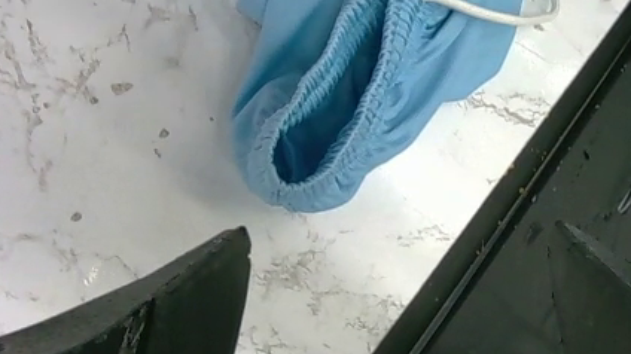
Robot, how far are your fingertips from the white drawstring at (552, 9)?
13.0 inches
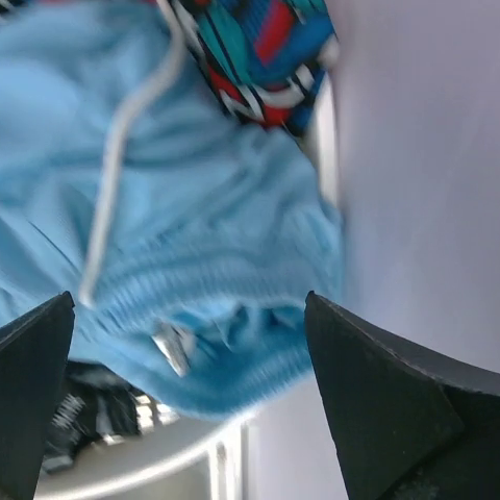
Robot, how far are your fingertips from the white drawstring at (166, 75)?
4.7 inches
